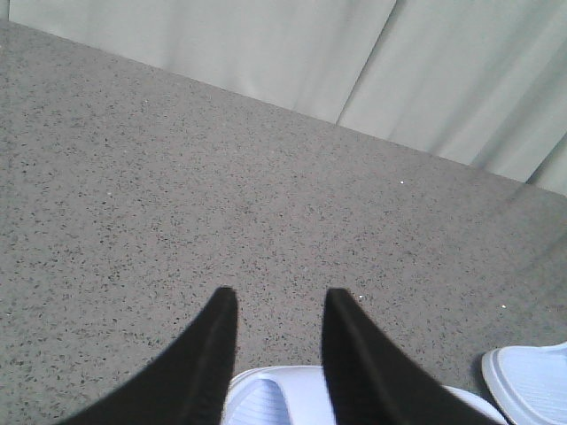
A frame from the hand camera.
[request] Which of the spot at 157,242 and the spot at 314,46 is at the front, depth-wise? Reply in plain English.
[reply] Weighing the spot at 157,242 against the spot at 314,46 for camera distance, the nearer is the spot at 157,242.
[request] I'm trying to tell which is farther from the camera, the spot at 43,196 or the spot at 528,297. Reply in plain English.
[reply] Checking the spot at 43,196 against the spot at 528,297, the farther from the camera turns out to be the spot at 528,297.
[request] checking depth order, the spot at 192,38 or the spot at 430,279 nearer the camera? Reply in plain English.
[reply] Comparing how far the spot at 192,38 and the spot at 430,279 are from the camera, the nearer is the spot at 430,279.
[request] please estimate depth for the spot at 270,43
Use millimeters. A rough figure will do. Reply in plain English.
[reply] Measured from the camera, the spot at 270,43 is 565 mm away.
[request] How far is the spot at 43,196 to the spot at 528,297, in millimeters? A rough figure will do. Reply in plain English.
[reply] The actual distance between the spot at 43,196 and the spot at 528,297 is close to 523 mm.
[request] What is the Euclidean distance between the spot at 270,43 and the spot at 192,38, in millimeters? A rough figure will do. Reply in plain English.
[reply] The distance from the spot at 270,43 to the spot at 192,38 is 100 mm.
